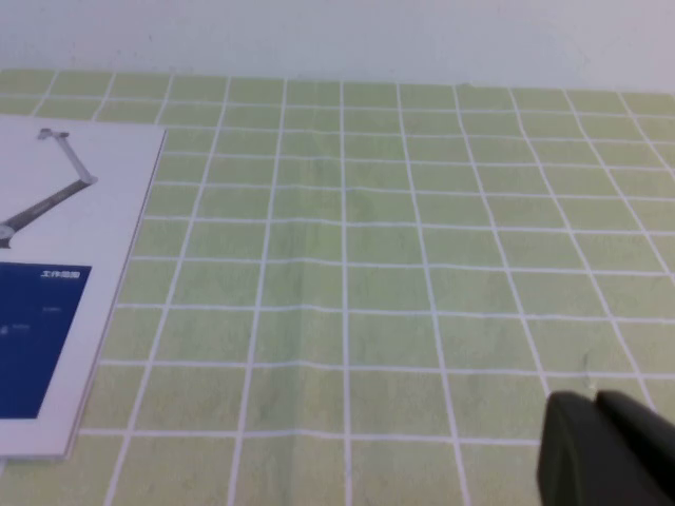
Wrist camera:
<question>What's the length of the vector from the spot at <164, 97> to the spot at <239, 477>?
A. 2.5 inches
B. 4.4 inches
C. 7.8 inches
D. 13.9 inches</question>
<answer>D. 13.9 inches</answer>
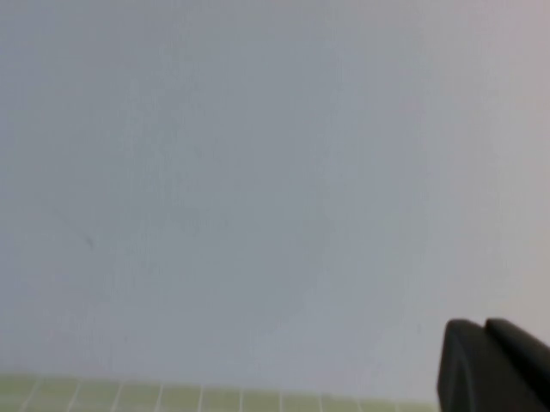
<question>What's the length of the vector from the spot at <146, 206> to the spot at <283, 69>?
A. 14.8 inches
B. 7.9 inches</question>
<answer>B. 7.9 inches</answer>
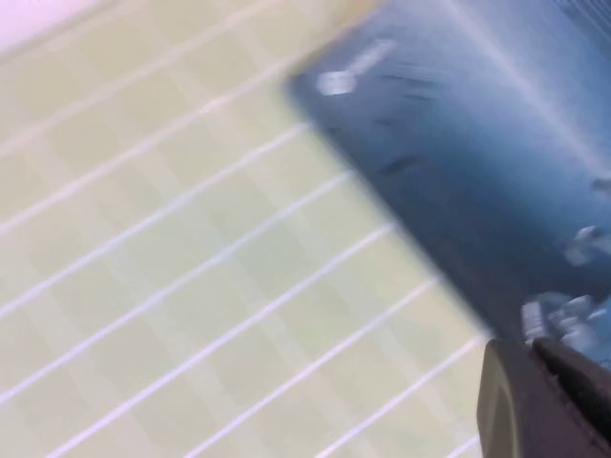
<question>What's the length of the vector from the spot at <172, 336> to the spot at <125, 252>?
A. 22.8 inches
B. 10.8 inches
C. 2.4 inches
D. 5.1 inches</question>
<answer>C. 2.4 inches</answer>
